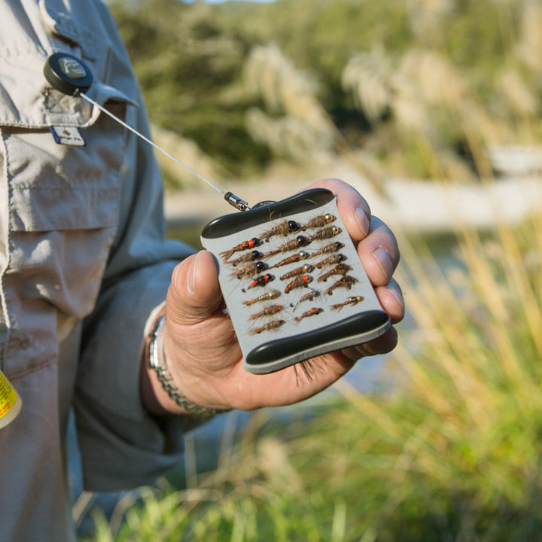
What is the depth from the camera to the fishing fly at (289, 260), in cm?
69.2
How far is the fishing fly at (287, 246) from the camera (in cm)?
69.3
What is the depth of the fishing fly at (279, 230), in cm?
69.5
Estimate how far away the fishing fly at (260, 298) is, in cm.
67.8
